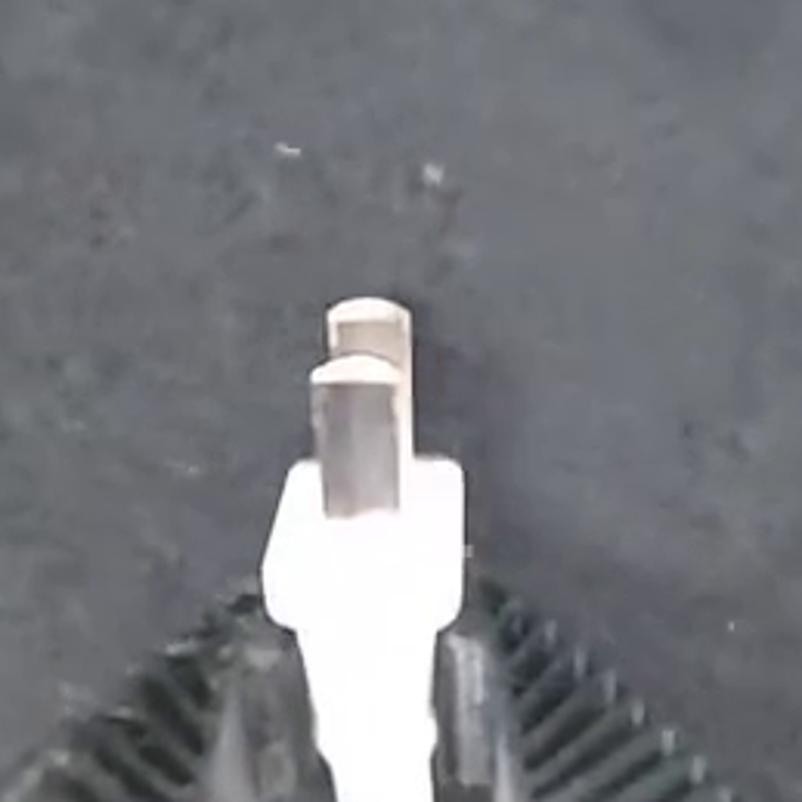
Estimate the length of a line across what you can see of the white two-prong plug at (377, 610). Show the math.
Physical span ≈ 1.5 cm
Edge pixels: (267, 610), (459, 610)
Span in the image = 459 - 267 = 192 px
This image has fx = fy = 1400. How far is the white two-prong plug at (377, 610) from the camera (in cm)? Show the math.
Distance = focal length × physical span / span in the image = 1400 × 1.5 / 192 = 10.9 cm
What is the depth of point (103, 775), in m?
0.098
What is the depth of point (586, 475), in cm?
12.0
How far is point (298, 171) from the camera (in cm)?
10.9
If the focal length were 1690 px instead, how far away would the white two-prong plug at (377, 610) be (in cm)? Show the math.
Distance = focal length × physical span / span in the image = 1690 × 1.5 / 192 = 13.2 cm
